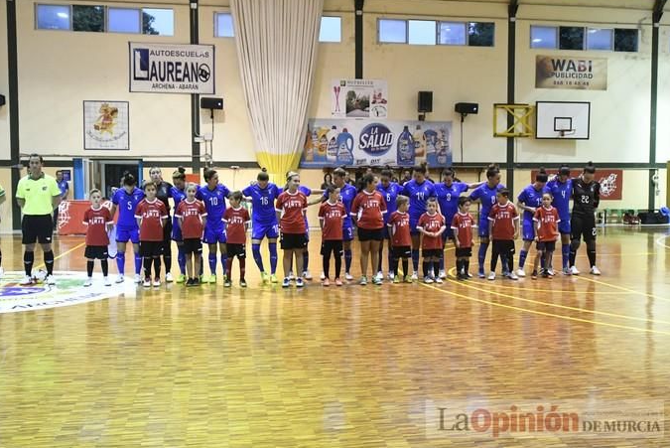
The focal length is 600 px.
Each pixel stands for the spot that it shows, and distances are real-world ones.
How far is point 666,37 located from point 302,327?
69.4ft

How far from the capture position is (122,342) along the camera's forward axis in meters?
5.65

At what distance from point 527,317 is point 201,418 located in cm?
422

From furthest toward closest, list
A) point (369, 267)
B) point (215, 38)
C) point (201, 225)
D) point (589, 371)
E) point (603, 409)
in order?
point (215, 38) → point (369, 267) → point (201, 225) → point (589, 371) → point (603, 409)

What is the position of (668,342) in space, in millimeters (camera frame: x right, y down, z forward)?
(3132, 1109, 5602)

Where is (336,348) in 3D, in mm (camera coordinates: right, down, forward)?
(18, 1130, 5447)

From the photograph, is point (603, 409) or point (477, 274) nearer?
point (603, 409)

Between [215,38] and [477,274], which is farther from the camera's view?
[215,38]

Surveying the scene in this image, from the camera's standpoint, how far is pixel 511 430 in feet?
11.6

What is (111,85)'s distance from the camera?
61.5 feet

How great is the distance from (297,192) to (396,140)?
1200 cm

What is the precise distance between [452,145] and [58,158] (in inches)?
502

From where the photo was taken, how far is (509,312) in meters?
6.97

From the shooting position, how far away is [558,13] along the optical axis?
20.7 metres

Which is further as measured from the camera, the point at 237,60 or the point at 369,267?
the point at 237,60

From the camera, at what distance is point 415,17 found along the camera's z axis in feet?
65.9

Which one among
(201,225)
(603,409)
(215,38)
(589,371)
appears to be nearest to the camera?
(603,409)

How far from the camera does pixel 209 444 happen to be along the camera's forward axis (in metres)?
3.35

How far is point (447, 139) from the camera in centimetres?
2035

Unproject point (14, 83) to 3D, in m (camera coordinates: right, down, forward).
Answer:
(-9.81, -4.28, 18.30)

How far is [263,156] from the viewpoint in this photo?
62.9 ft

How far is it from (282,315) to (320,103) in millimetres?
13852

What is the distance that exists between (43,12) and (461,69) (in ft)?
44.3
